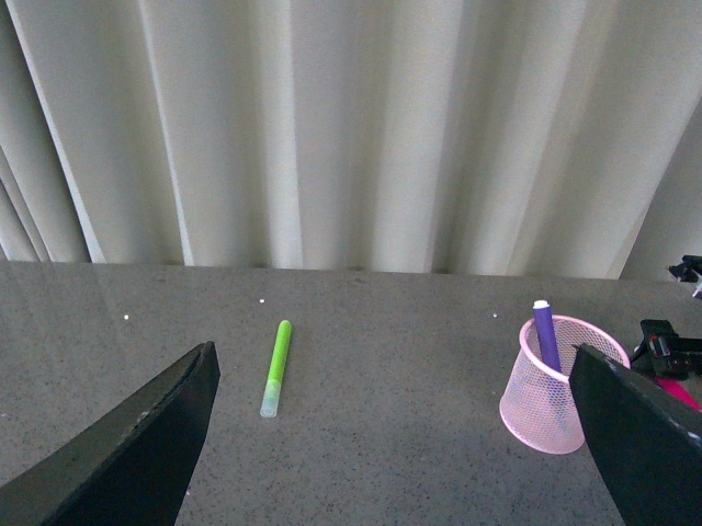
How far is the lime green marker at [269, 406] from where the fingertips are? Roughly is fine.
35 centimetres
Determine if the purple pen is positioned left of the end effector. Write 1 for yes and 0 for no.
0
Distance the end effector must still advance to draw level with the purple pen? Roughly is fine.
25 centimetres
